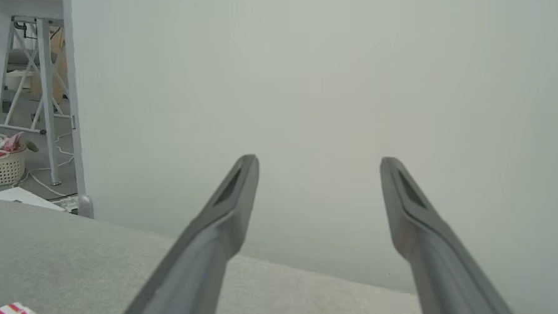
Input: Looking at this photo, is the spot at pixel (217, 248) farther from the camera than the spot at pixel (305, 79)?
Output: no
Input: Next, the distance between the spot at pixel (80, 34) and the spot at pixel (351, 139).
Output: about 25.9in
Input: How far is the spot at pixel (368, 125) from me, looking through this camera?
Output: about 21.5in
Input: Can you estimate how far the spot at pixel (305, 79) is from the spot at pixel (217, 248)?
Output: about 20.3in
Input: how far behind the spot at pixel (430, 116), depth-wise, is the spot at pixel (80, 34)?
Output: about 8.6in
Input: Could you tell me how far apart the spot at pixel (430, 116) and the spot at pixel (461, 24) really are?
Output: about 6.1in
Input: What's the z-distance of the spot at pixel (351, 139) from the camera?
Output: about 22.2in
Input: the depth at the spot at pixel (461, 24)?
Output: about 17.7in
